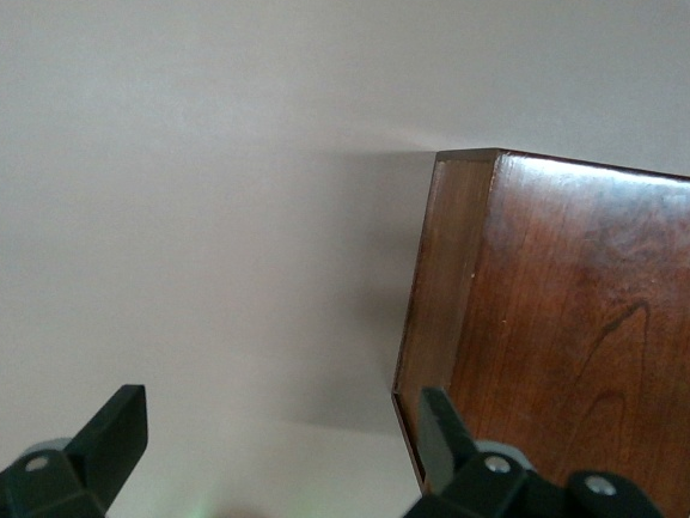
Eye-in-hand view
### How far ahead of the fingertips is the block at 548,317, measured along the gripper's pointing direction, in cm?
Something like 25.4 cm.

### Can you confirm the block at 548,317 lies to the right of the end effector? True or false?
True.

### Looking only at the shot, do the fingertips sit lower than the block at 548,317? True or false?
True.

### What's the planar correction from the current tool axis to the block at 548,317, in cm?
Move the gripper 22.6 cm right and 3.4 cm down.

